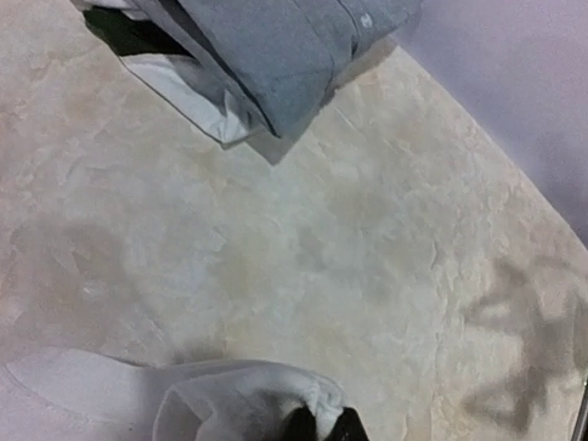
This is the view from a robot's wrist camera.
Input: How far off is the surface at 529,85 from the surface at 389,292 in centimetres? Reply in plain English.
Output: From the surface at 389,292 to the surface at 529,85 it is 31.2 cm.
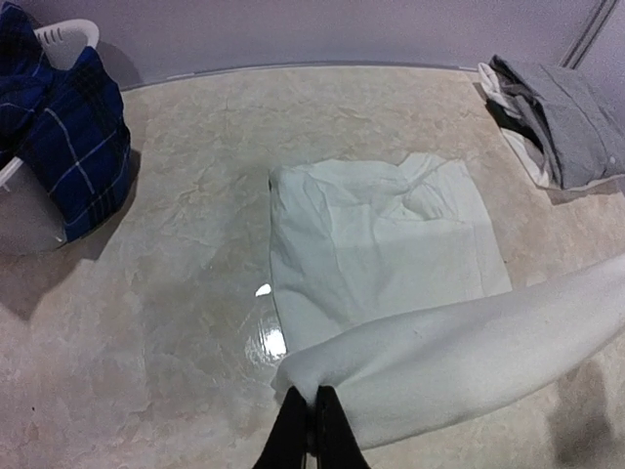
Input: How far off is the surface at 104,453 from the surface at 395,392 in centimetres? Reply in plain English.
Output: From the surface at 395,392 to the surface at 104,453 it is 29.1 cm.
